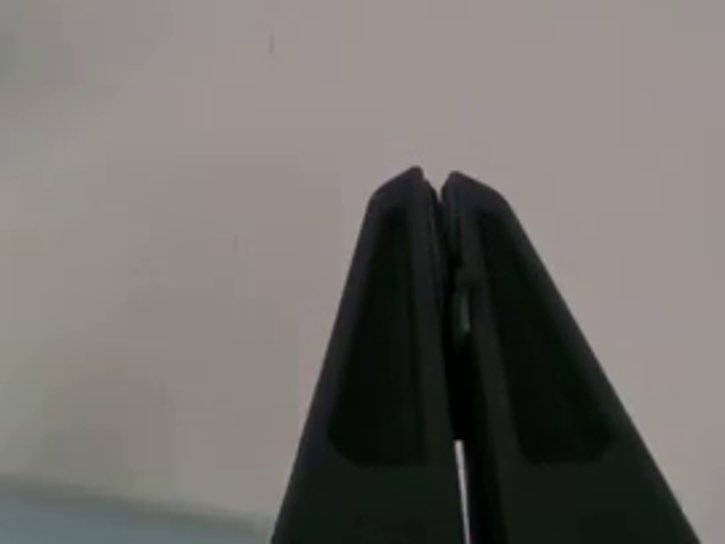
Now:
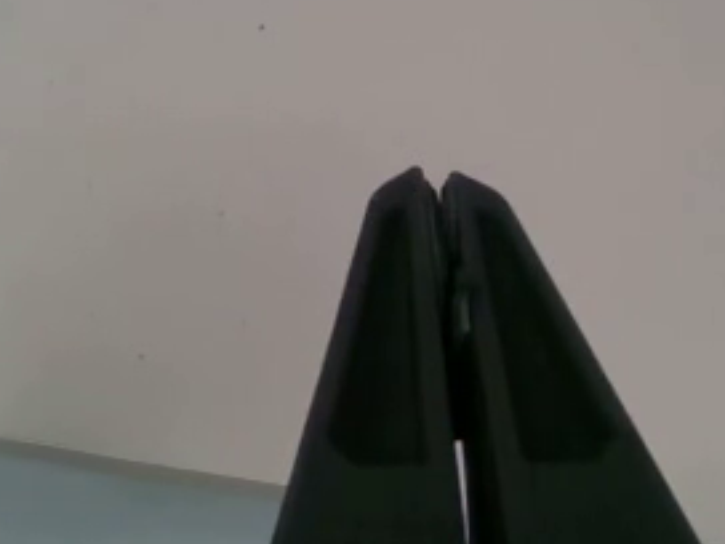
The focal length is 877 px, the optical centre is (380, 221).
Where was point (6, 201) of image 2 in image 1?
[18, 228]
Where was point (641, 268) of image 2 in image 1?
[653, 276]
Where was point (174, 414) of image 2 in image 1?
[192, 442]
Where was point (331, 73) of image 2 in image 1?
[335, 82]
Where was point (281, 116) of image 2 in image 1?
[286, 129]
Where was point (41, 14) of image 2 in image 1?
[43, 32]
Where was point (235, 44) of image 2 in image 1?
[238, 55]
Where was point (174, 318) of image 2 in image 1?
[188, 344]
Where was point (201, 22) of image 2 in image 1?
[203, 34]
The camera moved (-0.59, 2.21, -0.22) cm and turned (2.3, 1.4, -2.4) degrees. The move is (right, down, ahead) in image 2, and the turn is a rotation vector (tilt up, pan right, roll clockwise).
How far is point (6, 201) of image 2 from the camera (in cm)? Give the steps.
In image 1: (18, 228)
Lens distortion: small
Corrected for the turn = (18, 228) rotated by (-2.3, -1.4, 2.4) degrees = (-8, 248)
Parallax in y = 248 - 201 = 47 px
Pixels from centre = 248 - 221 = 27 px
Depth = (focal length * move down - pixels from centre * move ahead) / parallax = (877 * 2.21 - 27 * (-0.22)) / 47 = (1938.17 - (-5.94)) / 47 = 1944.11 / 47 = 41.4 cm
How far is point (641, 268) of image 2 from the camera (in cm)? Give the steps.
In image 1: (653, 276)
Lens distortion: small
Corrected for the turn = (653, 276) rotated by (-2.3, -1.4, 2.4) degrees = (627, 322)
Parallax in y = 322 - 268 = 54 px
Pixels from centre = 322 - 221 = 101 px
Depth = (focal length * move down - pixels from centre * move ahead) / parallax = (877 * 2.21 - 101 * (-0.22)) / 54 = (1938.17 - (-22.22)) / 54 = 1960.39 / 54 = 36.3 cm
